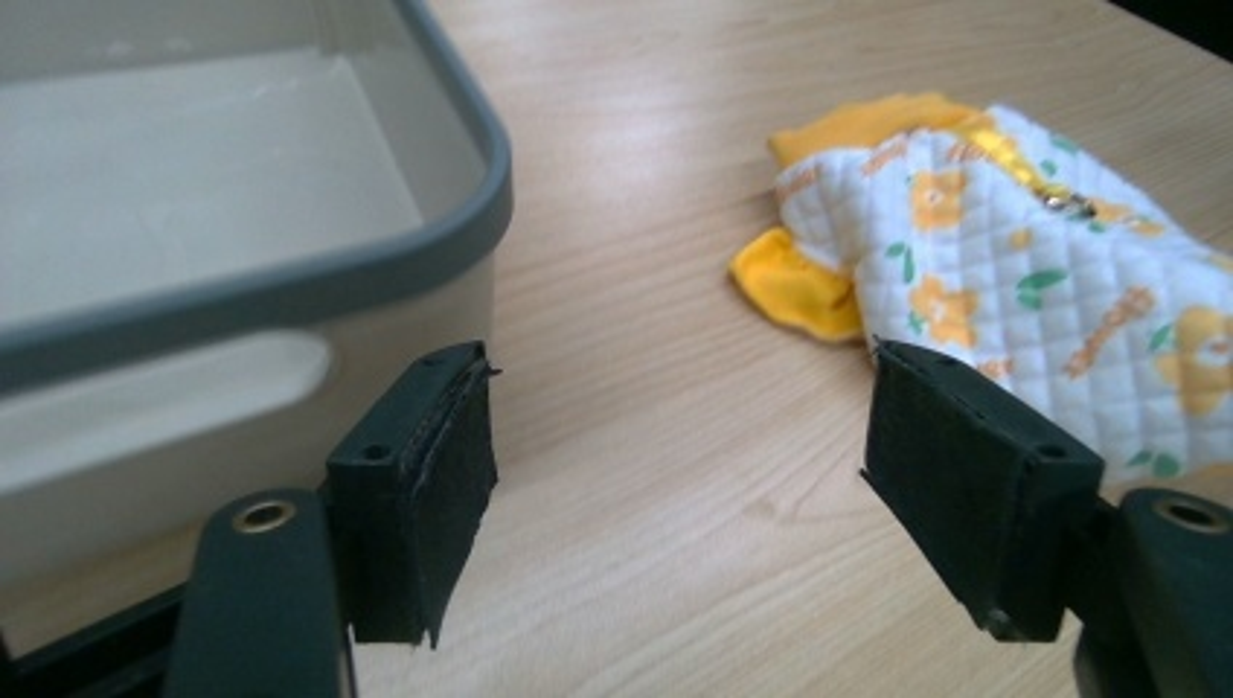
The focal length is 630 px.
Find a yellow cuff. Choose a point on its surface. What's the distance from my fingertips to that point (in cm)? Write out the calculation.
Where the fingertips would meet: at (670, 391), depth ~ 11.4 cm
Yellow cuff: at (804, 295), depth ~ 24.9 cm
Ahead = object depth - fingertip depth = 24.9 - 11.4 = 13.5 cm
Right of the fingertips ~ 6.4 cm
Down from the fingertips ~ -2.9 cm
Straight-line distance = sqrt(ahead**2 + right**2 + down**2) = sqrt(13.5**2 + 6.4**2 + (-2.9)**2) = 15.2 cm
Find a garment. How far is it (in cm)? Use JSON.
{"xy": [1071, 295], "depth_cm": 20.3}
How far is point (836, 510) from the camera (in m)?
0.203
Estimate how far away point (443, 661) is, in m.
0.164
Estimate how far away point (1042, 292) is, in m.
0.209
